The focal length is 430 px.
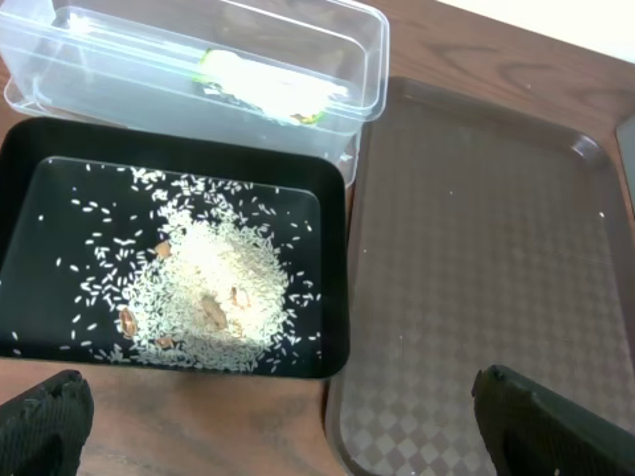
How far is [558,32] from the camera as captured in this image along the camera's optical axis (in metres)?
0.617

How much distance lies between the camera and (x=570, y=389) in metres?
0.390

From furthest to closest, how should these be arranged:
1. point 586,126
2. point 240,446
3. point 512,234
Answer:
point 586,126 → point 512,234 → point 240,446

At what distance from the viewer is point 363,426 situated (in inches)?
12.89

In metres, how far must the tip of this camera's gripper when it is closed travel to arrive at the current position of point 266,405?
0.242

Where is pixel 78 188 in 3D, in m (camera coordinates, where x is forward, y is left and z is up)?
(0.343, 0.201, 0.042)

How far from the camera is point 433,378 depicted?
0.359 m

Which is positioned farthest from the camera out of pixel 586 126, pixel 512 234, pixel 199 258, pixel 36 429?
pixel 586 126

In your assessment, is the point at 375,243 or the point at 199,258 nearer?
the point at 199,258

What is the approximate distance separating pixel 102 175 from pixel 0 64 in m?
0.161

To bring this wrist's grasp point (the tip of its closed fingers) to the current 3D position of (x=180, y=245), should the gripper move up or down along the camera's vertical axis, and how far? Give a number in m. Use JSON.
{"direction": "up", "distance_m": 0.028}

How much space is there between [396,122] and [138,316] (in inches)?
12.85

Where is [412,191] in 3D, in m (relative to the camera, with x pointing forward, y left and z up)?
(0.437, -0.092, 0.047)

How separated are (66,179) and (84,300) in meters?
0.110

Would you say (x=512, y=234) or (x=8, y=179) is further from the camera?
(x=512, y=234)

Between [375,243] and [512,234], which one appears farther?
[512,234]

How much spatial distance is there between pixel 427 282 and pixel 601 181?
0.890ft

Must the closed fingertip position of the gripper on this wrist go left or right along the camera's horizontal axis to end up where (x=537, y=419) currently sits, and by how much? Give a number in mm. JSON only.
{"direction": "right", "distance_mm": 47}

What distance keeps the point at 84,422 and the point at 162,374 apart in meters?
0.232

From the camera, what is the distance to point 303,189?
0.401 m

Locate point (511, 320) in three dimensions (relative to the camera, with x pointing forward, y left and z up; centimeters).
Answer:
(40.4, -17.4, -7.5)

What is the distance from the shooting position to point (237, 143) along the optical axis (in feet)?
1.261

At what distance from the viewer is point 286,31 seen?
407 millimetres

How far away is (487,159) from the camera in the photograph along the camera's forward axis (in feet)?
1.586

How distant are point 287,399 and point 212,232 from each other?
14.8 cm

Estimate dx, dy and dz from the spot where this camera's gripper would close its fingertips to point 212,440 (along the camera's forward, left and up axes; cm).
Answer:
(20.2, 6.5, -11.0)

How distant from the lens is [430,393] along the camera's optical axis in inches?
13.90
